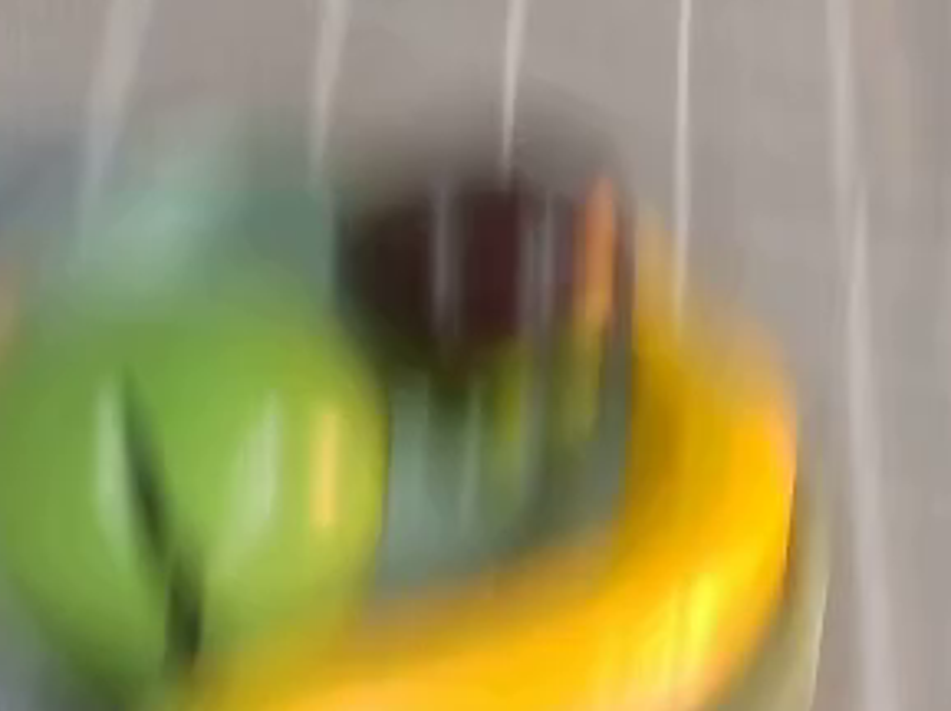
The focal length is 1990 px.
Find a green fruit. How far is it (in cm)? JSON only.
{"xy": [172, 465], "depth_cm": 34.1}
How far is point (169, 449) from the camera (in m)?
0.34
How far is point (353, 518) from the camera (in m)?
0.36
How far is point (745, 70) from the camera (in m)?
0.58
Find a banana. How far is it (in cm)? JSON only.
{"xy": [491, 689], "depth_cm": 34.5}
